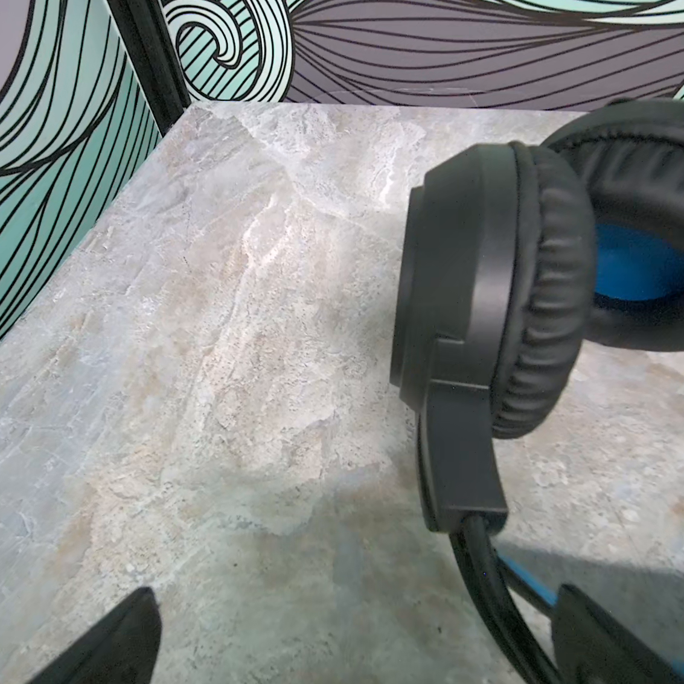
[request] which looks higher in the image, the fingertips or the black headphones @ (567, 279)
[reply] The black headphones @ (567, 279).
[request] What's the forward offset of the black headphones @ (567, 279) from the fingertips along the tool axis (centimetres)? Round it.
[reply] 5 centimetres.
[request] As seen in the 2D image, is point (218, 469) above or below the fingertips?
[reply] Above.
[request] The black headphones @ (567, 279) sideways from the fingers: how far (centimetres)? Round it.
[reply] 6 centimetres to the right.
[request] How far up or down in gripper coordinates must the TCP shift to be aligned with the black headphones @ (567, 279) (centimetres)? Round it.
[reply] 6 centimetres up.
